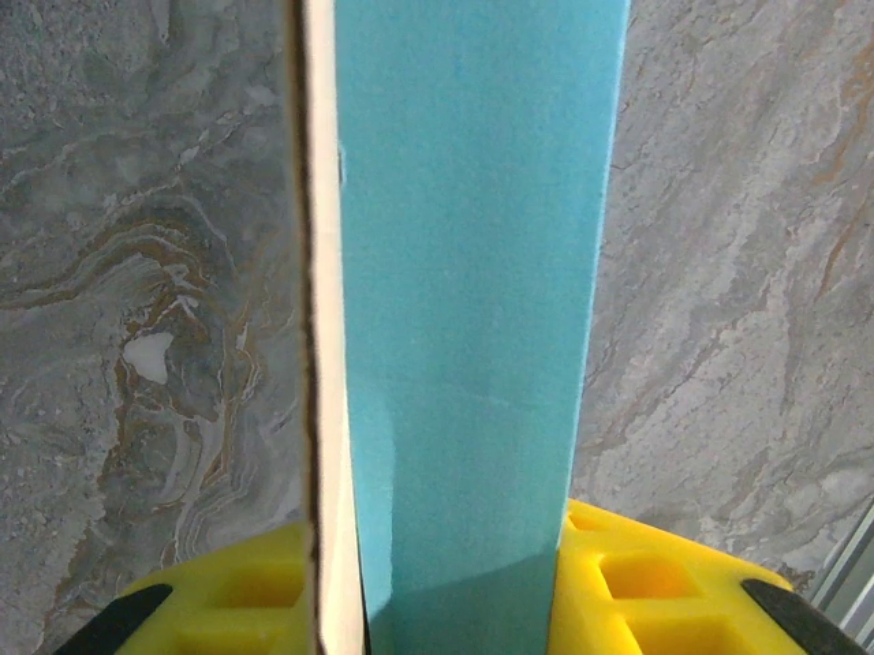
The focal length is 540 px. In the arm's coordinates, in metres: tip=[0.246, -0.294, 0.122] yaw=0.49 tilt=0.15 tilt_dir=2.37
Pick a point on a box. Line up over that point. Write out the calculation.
Box: at (464, 273)
Where the gripper would land: (451, 529)
Gap right in the image ≈ 0.003 m
Gap up in the image ≈ 0.050 m
Image right, in the arm's axes = (cos(yaw), sin(yaw)) = (cos(0.49), sin(0.49)) = (0.882, 0.471)
Image up, in the arm's axes = (-sin(yaw), cos(yaw)) = (-0.471, 0.882)
Move = gap right × image right + gap up × image up = 0.003 × (0.882, 0.471) + 0.050 × (-0.471, 0.882) = (-0.021, 0.046) m
New position = tip + move = (0.246, -0.294) + (-0.021, 0.046) = (0.225, -0.248) m
Length of the move = √((-0.021)² + 0.046²) = 0.051 m
Lined up before the move (within 0.02 m)? 0.051 ≥ 0.02, so no
